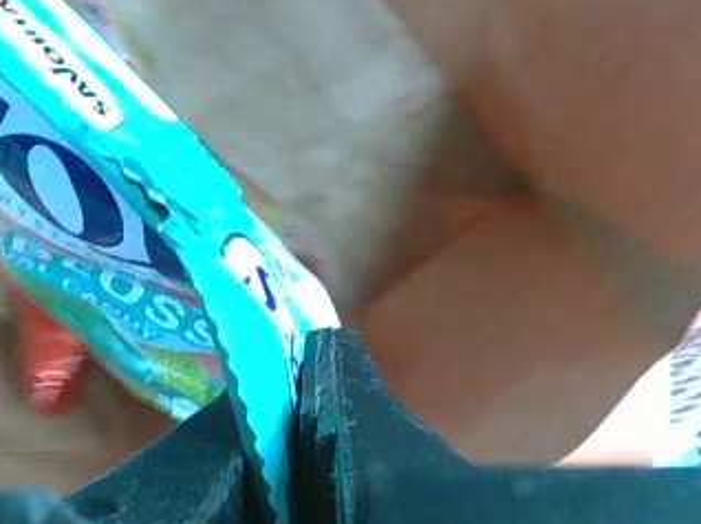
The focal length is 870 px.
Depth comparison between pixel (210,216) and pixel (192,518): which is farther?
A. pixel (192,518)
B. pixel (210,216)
B
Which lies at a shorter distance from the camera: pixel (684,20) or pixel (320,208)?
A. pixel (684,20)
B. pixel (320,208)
A
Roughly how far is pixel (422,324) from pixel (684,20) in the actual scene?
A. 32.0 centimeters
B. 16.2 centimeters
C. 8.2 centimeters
B
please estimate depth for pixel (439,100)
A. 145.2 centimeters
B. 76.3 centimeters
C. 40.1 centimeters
C
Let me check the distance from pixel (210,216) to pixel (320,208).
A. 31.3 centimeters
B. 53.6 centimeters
A
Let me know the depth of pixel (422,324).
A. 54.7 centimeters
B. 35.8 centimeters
B
